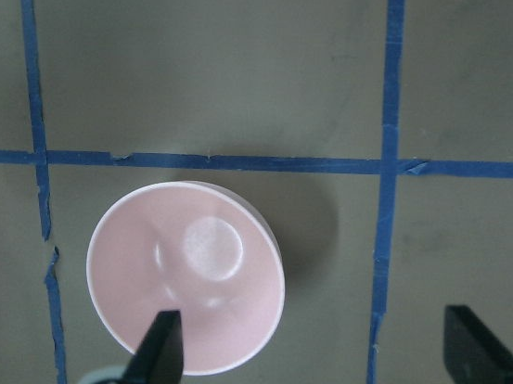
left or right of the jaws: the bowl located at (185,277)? Left
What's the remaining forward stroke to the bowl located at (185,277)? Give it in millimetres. About 133 millimeters
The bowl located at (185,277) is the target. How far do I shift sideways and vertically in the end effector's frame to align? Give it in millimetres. 77 millimeters left, then 36 millimeters down
